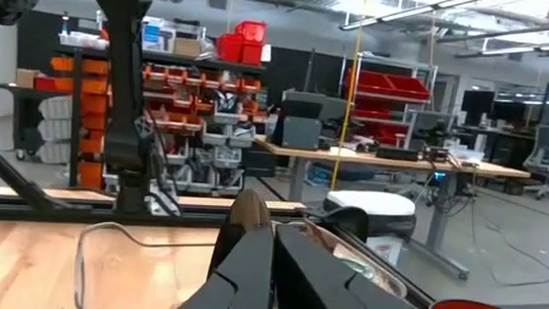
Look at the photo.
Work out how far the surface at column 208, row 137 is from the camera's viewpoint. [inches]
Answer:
87.6 in
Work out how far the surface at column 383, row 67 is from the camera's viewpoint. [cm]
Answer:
526.7 cm
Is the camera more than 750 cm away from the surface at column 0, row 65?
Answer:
no
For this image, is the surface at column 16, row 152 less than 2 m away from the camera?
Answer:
no
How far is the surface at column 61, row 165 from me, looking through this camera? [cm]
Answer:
270.7 cm
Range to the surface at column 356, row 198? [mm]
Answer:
2066 mm
